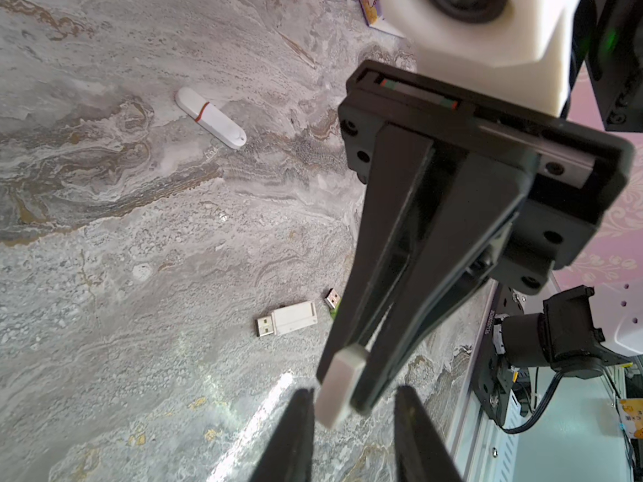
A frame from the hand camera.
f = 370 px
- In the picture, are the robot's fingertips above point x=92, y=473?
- yes
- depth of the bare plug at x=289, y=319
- 28.5cm
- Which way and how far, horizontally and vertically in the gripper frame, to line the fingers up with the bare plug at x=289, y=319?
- 5.0cm to the left and 12.1cm down
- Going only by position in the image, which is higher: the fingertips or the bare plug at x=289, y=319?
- the bare plug at x=289, y=319
